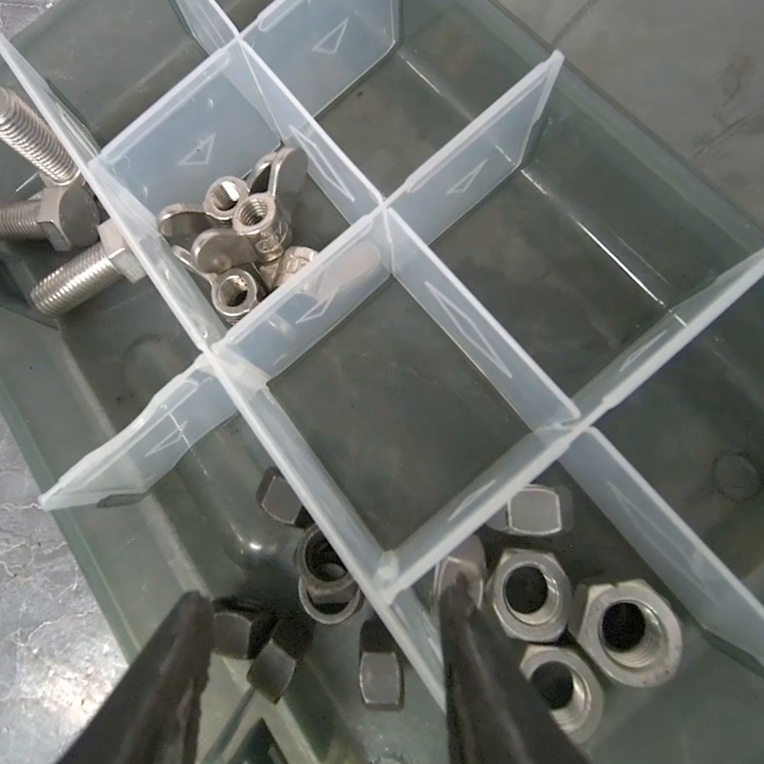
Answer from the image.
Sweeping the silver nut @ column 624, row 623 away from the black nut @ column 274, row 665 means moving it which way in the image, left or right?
Right.
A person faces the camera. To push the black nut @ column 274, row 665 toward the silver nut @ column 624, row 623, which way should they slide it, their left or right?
Left.
